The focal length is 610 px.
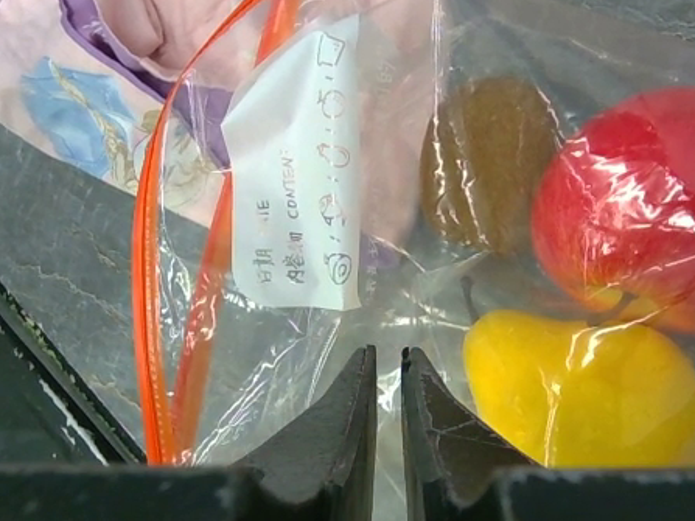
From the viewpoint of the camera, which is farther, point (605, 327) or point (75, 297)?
point (75, 297)

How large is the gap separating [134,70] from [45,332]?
6.66 inches

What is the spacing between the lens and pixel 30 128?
1.334 feet

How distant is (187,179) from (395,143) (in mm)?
126

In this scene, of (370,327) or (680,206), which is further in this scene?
(370,327)

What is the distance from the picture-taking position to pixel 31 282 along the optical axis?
405 mm

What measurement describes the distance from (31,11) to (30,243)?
0.479 ft

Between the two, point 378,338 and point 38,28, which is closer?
point 378,338

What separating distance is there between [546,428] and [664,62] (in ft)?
0.534

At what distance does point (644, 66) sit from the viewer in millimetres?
243

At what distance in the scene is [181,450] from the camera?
236 mm

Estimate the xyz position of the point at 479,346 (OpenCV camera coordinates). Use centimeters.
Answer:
(4.8, 3.1, 21.4)

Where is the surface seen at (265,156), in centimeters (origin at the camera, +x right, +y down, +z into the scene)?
(-2.8, -3.5, 21.1)

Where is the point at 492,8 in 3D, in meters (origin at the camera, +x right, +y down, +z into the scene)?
(0.068, -0.117, 0.282)

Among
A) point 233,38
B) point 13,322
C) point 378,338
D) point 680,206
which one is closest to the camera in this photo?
point 680,206

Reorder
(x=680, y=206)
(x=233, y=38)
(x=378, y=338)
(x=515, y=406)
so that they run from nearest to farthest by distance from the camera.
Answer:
(x=680, y=206), (x=515, y=406), (x=233, y=38), (x=378, y=338)

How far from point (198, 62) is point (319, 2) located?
51 mm

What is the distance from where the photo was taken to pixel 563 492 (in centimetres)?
3.2

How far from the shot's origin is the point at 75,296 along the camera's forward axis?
0.383m

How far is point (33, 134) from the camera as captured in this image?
1.346ft

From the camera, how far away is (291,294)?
206 millimetres

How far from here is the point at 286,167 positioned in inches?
8.19

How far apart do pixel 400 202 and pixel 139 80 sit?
0.600 ft
